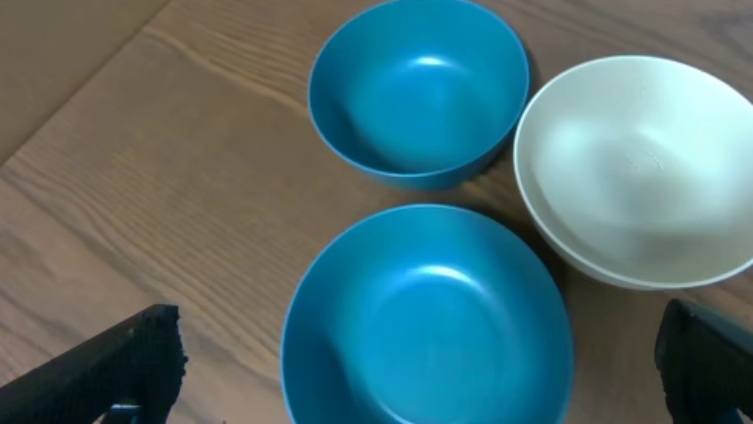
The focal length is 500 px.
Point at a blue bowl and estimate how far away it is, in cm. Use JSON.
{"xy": [427, 343], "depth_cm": 34.3}
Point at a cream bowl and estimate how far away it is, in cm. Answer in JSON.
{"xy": [653, 175], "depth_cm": 38.2}
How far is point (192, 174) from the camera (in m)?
0.44
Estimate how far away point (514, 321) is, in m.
0.33
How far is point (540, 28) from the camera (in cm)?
46.8
